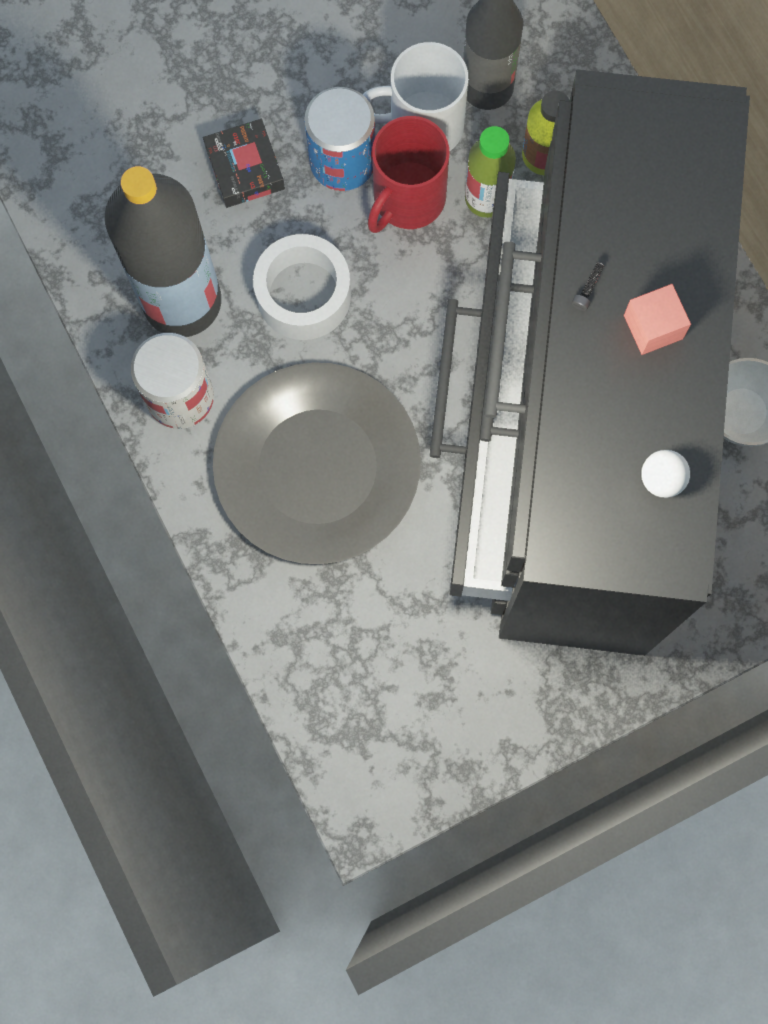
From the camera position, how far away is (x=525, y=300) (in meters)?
1.665

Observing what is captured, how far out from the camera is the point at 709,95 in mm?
1448

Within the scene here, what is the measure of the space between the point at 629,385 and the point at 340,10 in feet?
2.312

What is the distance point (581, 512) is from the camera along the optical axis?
1366 mm

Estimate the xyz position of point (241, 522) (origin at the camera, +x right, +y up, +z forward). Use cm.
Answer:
(-15.0, -1.1, 169.8)

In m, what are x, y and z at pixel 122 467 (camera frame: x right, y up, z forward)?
(-0.404, 0.069, 2.491)

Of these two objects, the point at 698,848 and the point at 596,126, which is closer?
the point at 596,126

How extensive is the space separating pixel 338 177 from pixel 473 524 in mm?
448

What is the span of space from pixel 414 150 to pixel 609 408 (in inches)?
20.47

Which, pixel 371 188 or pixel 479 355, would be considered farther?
pixel 371 188

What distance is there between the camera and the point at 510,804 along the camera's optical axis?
237.4 centimetres

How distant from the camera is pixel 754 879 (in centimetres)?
234.8

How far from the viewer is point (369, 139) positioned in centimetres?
170.9

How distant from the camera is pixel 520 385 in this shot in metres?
1.646

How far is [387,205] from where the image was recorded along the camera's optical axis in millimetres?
1748

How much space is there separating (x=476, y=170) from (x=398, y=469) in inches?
12.79

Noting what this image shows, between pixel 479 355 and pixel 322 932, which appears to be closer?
pixel 479 355
